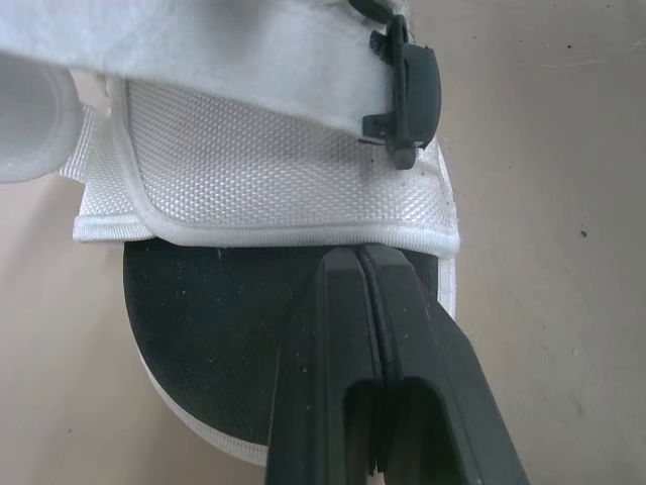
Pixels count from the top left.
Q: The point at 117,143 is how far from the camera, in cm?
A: 11 cm
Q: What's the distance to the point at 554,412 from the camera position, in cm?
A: 10 cm
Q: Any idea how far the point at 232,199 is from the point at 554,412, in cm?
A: 10 cm
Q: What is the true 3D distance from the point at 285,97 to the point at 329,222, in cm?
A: 3 cm
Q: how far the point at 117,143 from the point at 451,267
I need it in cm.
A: 10 cm
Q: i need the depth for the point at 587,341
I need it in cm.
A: 11 cm
